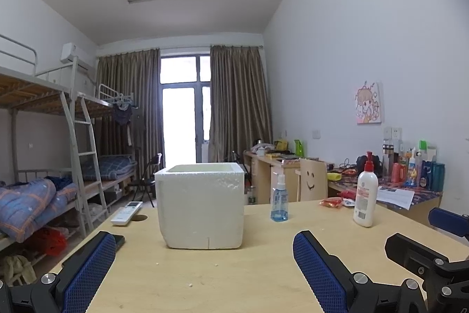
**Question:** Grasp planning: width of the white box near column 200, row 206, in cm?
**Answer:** 17.4 centimeters

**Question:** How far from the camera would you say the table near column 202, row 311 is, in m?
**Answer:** 0.245 meters

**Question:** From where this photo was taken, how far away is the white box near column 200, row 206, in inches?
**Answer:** 16.2 inches

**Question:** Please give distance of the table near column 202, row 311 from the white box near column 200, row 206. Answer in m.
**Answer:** 0.204 meters

